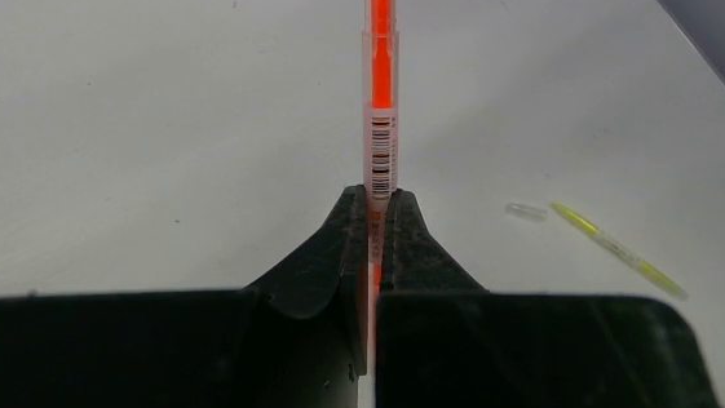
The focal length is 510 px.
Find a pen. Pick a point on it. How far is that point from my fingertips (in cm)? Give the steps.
Where the fingertips would meet: pixel (380, 199), depth ~ 14.9 cm
Pen: pixel (653, 275), depth ~ 44.7 cm
Forward = object depth - fingertip depth = 44.7 - 14.9 = 29.8 cm
Right of the fingertips ~ 23.1 cm
Down from the fingertips ~ 10.1 cm
Total distance = sqrt(forward**2 + right**2 + down**2) = sqrt(29.8**2 + 23.1**2 + 10.1**2) = 39.0 cm
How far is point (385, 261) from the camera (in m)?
0.092
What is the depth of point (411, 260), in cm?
9.1
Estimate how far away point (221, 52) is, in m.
0.408
